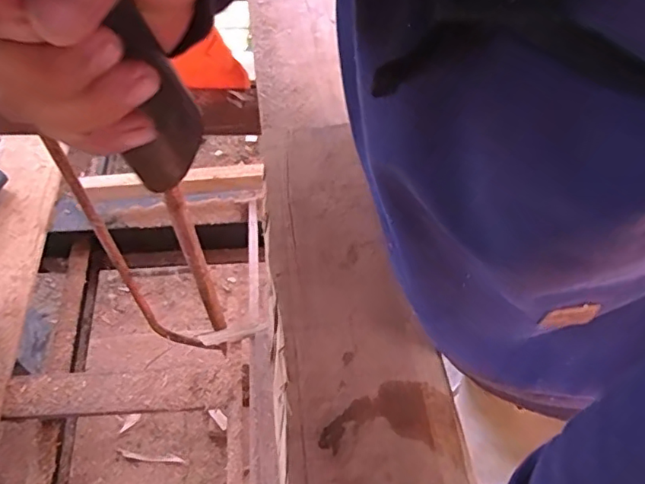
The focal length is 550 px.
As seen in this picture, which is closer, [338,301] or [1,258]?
[338,301]

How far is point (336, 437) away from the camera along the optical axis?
0.426 m

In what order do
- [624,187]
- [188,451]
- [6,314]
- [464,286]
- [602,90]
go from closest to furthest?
1. [602,90]
2. [624,187]
3. [464,286]
4. [6,314]
5. [188,451]

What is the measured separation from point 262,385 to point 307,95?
614 mm

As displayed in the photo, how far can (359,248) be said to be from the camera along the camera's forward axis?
53.1 centimetres

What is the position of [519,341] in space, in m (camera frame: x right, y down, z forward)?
(0.154, 0.078, 0.448)

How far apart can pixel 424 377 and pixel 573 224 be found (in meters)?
0.225

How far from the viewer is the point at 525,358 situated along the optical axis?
1.500 ft

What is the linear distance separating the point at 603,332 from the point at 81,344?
1.201m

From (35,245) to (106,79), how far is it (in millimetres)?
1265

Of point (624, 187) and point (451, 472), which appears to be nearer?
point (624, 187)

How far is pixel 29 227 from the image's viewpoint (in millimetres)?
1296

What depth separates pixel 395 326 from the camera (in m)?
0.490

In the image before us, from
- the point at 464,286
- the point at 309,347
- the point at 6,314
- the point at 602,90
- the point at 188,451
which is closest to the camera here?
the point at 602,90

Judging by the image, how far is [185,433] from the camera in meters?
1.859

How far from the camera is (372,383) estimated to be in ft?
1.492

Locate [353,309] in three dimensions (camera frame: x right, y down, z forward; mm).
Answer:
(27, 60, 494)

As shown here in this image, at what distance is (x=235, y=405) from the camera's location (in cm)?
109.2

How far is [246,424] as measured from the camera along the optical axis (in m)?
1.064

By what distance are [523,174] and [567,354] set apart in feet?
0.788

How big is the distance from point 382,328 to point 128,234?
1.121 metres

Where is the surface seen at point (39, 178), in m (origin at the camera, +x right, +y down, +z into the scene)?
(-0.730, -0.164, 1.382)
